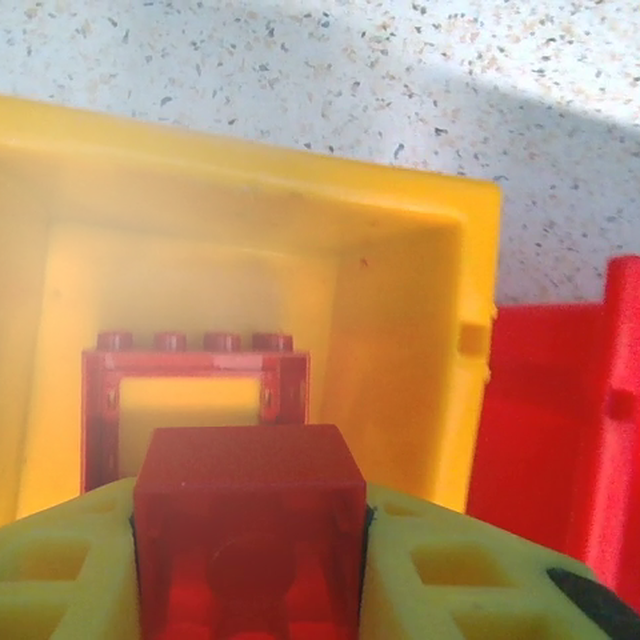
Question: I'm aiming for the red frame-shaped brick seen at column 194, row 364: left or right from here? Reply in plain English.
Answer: Left for the red frame-shaped brick seen at column 194, row 364.

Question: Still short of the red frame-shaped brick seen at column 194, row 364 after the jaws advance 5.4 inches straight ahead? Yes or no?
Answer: no

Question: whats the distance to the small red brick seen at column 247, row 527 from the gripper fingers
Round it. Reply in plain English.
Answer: Distance is 1 inch.

